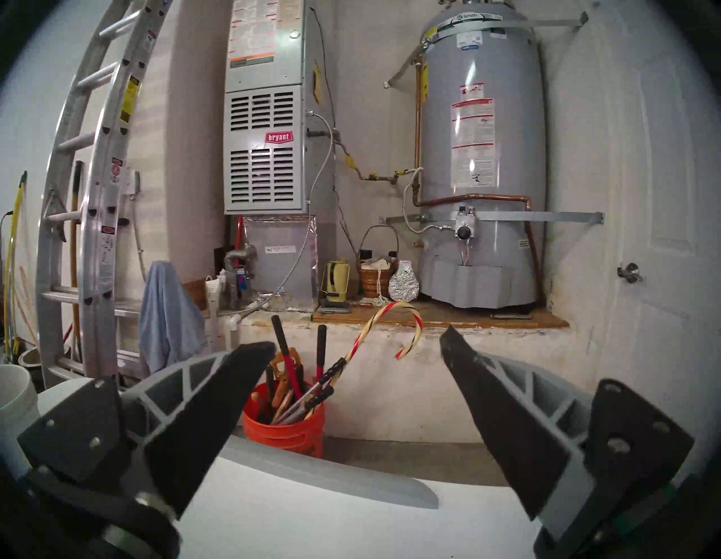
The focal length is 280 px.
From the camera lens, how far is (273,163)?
106.9 cm

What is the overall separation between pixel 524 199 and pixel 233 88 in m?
1.29

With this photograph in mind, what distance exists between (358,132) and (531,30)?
1.11 meters

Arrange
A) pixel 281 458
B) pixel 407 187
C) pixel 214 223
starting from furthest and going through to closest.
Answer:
1. pixel 407 187
2. pixel 214 223
3. pixel 281 458

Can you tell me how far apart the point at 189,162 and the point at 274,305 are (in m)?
0.82

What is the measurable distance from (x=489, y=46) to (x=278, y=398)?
5.650ft

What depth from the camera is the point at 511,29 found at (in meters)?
0.99

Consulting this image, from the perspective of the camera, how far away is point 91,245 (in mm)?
784

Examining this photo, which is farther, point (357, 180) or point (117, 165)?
point (357, 180)

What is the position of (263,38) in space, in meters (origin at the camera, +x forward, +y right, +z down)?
(0.988, -0.384, -0.977)

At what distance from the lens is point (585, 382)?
3.125 feet

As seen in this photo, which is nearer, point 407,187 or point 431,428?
point 431,428

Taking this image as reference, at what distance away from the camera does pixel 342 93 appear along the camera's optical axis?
5.546ft

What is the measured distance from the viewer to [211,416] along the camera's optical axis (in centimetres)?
7.1

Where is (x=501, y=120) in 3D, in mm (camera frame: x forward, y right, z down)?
(1069, 617, -649)

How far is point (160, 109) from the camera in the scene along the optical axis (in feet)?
3.43

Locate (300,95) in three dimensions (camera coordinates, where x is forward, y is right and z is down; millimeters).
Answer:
(1016, -220, -701)

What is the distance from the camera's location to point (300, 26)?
96.6 cm

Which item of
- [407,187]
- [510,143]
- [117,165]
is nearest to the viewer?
[117,165]

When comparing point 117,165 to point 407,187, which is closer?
point 117,165

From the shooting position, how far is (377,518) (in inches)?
7.59

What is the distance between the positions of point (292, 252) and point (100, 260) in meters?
0.76

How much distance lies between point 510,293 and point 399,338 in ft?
1.76
